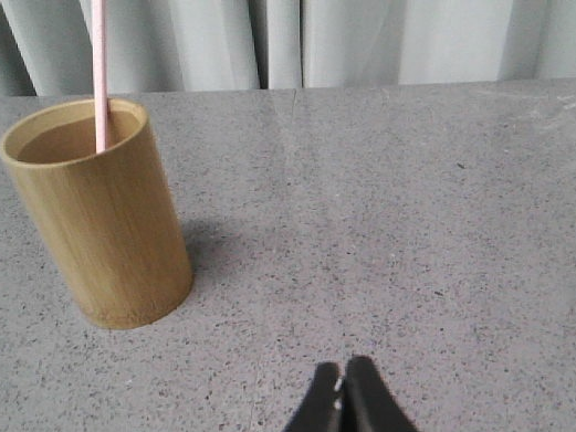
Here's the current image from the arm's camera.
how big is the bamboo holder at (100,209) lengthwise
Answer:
0.147 m
